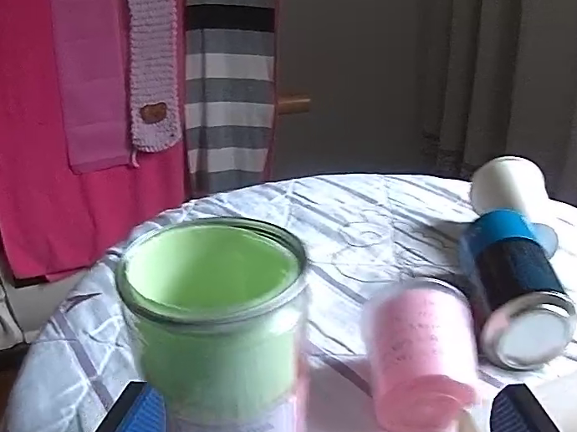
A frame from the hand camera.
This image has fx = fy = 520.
Q: Sliding the green liner toward the pink cup? Push it right or left, as the camera sees it?
A: right
Q: Which word wrongly describes where the pink cup is relative to the green liner, left or right?
A: left
Q: Which direction should the pink cup be pushed, toward the camera or away from the camera, so it ends up the same distance from the lens as the green liner?
A: toward the camera
